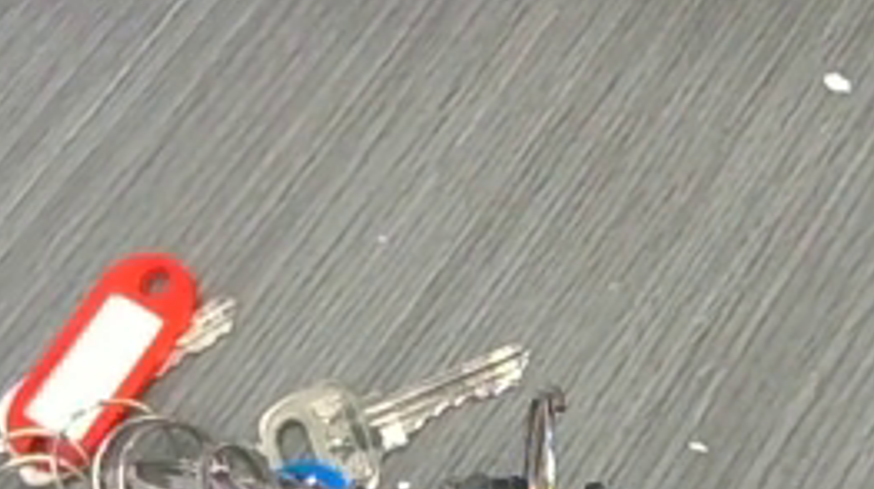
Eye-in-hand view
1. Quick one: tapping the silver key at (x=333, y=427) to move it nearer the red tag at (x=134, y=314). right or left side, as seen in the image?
right
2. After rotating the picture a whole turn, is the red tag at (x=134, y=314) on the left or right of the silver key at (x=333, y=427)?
left
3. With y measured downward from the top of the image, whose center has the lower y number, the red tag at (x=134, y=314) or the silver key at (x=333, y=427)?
the red tag
